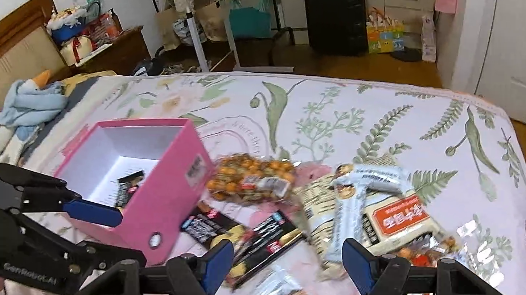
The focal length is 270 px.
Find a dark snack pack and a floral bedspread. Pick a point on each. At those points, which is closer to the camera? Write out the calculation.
Dark snack pack: at (276, 234), depth ≈ 34.7 cm
Floral bedspread: at (458, 147), depth ≈ 40.5 cm
Comparison: 34.7 < 40.5
Closer to the camera: dark snack pack
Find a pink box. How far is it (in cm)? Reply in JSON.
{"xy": [168, 149], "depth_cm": 34.0}
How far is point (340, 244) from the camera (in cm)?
28.3
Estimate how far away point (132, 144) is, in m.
0.486
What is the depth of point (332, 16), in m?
1.363
